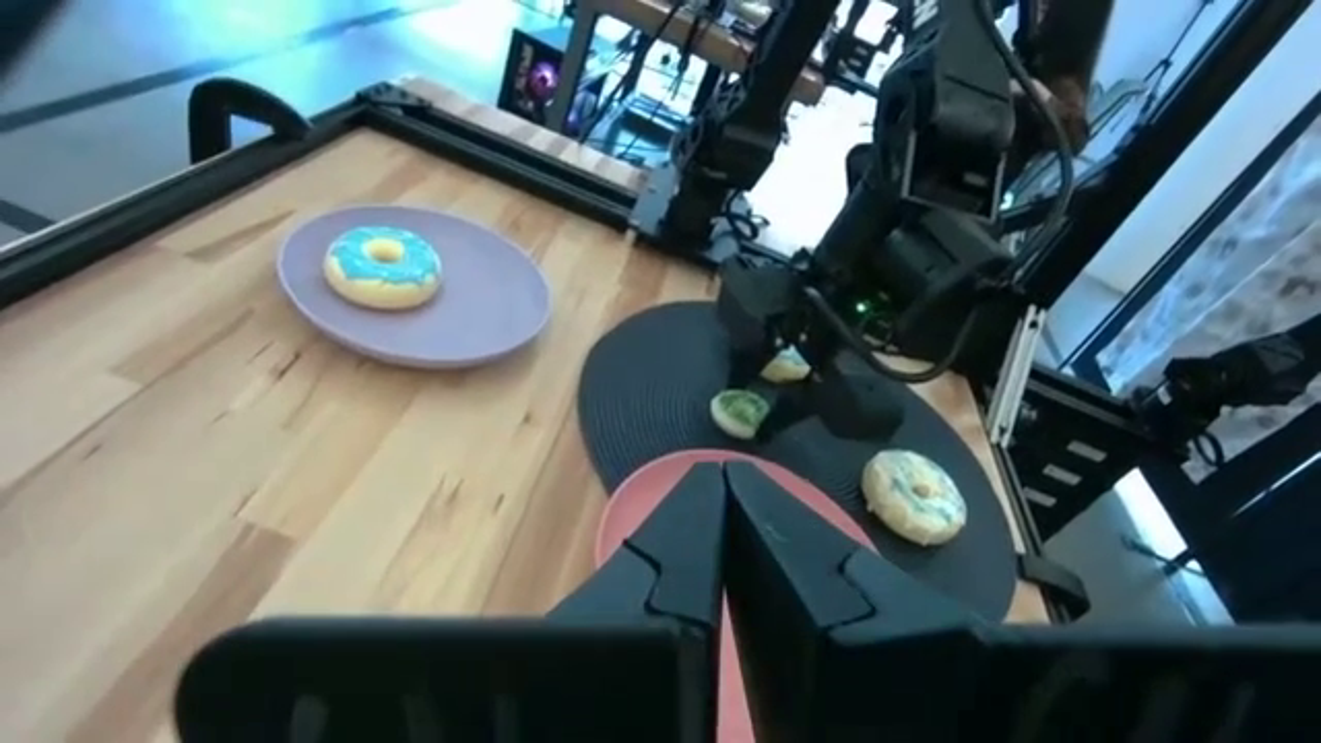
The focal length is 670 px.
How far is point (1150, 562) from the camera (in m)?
2.372
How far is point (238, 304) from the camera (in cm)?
45.2
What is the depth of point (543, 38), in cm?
246.0
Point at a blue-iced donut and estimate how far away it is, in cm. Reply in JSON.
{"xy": [382, 265], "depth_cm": 48.9}
